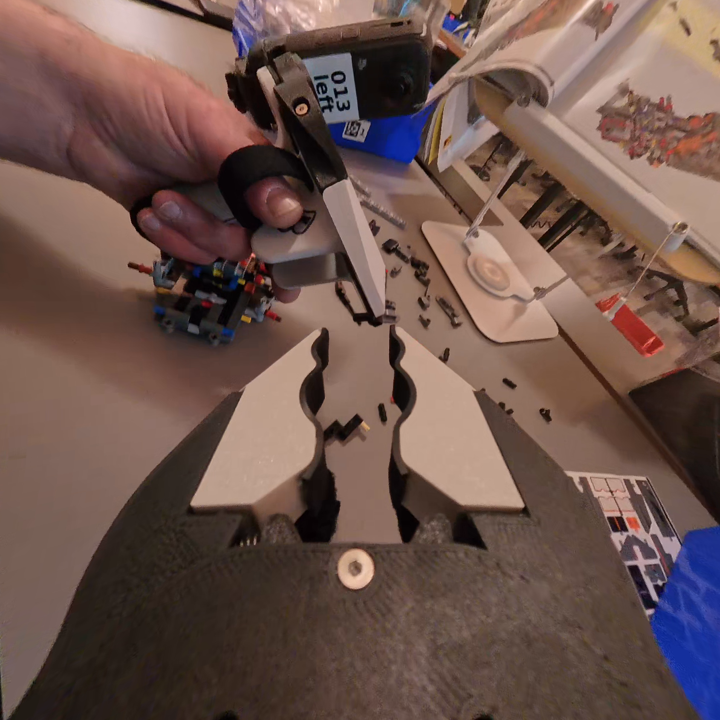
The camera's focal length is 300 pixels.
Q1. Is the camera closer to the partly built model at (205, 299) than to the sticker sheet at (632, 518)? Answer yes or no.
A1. yes

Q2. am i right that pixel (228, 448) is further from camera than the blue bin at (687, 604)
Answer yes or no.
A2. no

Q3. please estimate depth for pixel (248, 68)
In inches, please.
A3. It's roughly 7.0 inches from the lens.

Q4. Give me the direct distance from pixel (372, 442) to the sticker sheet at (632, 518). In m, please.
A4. I'd say 0.292 metres.

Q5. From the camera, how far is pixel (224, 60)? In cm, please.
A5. Maybe 50.5 centimetres.

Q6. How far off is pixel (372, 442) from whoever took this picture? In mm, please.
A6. 249 millimetres or so.

